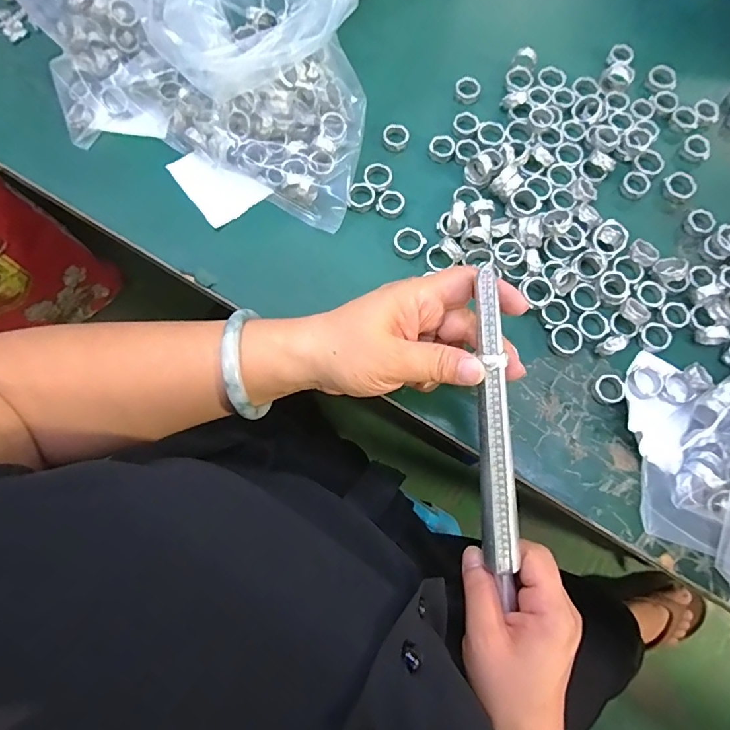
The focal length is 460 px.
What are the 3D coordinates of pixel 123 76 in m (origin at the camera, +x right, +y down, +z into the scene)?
(-0.189, -0.227, 0.372)

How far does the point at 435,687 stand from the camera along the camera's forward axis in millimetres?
198

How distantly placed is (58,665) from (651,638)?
101.0cm

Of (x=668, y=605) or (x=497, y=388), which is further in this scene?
(x=668, y=605)

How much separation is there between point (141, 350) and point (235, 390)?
5.9cm

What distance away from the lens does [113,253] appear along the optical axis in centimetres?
103.9

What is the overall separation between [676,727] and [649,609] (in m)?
0.266

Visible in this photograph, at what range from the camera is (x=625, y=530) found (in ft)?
0.960

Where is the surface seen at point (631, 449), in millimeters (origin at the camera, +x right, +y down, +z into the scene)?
(180, 57, 304)

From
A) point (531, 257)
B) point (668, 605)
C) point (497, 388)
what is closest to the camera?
point (497, 388)

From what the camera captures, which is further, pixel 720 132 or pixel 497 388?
pixel 720 132

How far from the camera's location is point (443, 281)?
0.257 m

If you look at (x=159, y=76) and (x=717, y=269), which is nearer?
(x=717, y=269)

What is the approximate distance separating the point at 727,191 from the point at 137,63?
47.7cm

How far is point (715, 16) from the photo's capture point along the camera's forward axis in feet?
1.322

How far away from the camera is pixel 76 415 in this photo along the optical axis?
0.266 metres

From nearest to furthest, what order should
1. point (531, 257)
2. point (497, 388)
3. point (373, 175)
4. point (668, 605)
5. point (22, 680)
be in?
point (22, 680) → point (497, 388) → point (531, 257) → point (373, 175) → point (668, 605)

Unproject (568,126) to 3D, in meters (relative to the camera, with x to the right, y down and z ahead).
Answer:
(0.168, -0.196, 0.372)

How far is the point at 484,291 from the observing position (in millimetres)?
247

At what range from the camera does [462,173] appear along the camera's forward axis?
1.201 feet

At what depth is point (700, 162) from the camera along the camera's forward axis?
36.3 cm

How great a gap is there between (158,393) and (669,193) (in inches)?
15.82

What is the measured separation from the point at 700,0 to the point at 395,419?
0.819 m
